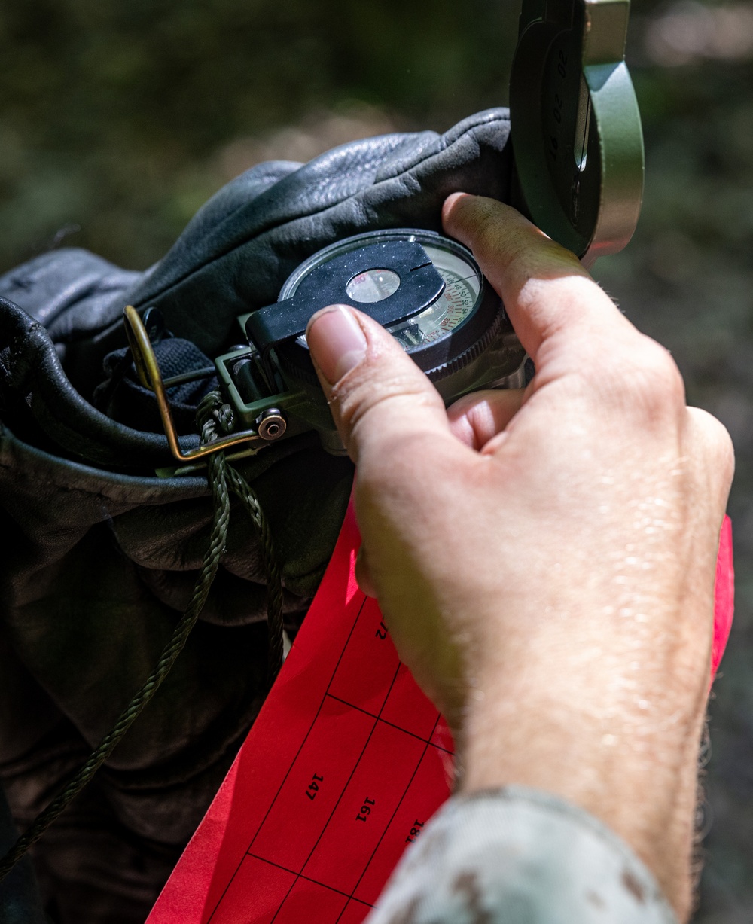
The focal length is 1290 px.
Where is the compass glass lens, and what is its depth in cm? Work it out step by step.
Position in the image: (389, 285)
Edge pixels: (297, 272), (480, 297)
Apparent size = sqrt((480 - 297)**2 + (297 - 272)**2) = 185 px
True size ~ 4.8 cm
Distance from the camera = focal length * true size / apparent size = 1290 * 4.8 / 185 = 33.5 cm
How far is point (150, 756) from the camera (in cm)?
35.6
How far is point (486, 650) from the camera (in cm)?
26.5
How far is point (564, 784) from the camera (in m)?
0.246
